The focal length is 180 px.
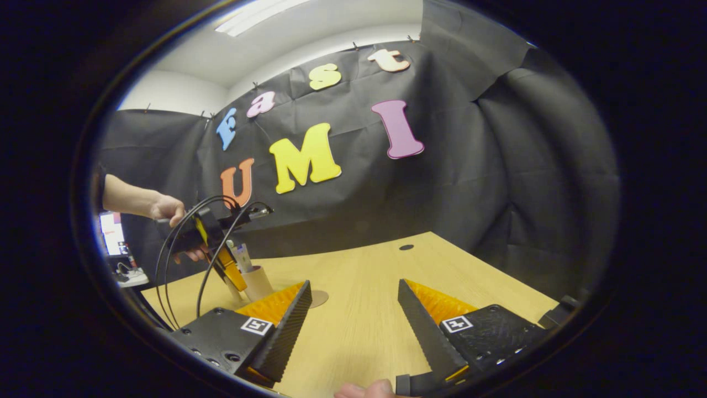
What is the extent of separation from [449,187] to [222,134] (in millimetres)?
1667

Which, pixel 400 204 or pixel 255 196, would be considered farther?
pixel 255 196

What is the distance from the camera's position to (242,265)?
35.0cm

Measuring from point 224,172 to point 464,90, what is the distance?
5.267 ft

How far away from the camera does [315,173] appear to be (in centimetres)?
81.3

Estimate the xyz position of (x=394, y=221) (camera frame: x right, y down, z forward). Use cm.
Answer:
(16.7, 8.7, 73.9)

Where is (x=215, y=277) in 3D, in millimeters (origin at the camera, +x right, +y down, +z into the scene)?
(-658, 391, 565)

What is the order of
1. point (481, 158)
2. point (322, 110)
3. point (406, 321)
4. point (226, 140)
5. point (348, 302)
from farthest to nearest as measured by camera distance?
point (226, 140) → point (322, 110) → point (481, 158) → point (348, 302) → point (406, 321)

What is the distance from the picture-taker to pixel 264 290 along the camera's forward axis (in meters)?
0.36

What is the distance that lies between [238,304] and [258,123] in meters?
1.16

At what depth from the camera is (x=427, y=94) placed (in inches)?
25.48

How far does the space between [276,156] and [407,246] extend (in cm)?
83.2

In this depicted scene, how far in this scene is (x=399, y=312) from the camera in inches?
9.75

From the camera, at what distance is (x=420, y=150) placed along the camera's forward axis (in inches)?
26.08

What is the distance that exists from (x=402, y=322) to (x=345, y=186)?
2.101ft

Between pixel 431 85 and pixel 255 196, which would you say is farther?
pixel 255 196

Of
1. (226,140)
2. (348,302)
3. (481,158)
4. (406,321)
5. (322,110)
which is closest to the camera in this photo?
(406,321)

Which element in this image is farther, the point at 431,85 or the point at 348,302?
the point at 431,85

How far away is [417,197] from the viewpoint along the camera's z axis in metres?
0.70

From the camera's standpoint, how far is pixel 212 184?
1045mm

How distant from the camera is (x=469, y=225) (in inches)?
24.62

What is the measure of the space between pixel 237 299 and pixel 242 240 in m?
0.65

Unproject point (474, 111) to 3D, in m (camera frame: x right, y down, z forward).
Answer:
(0.556, -0.487, 0.575)
